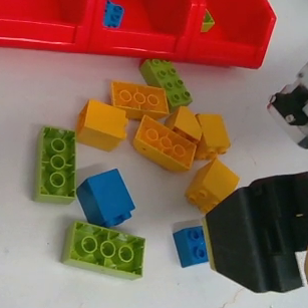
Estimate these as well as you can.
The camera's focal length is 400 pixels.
The width of the larger blue brick seen at <105, 197> is 0.043 m.
The larger blue brick seen at <105, 197> is at a depth of 0.327 m.
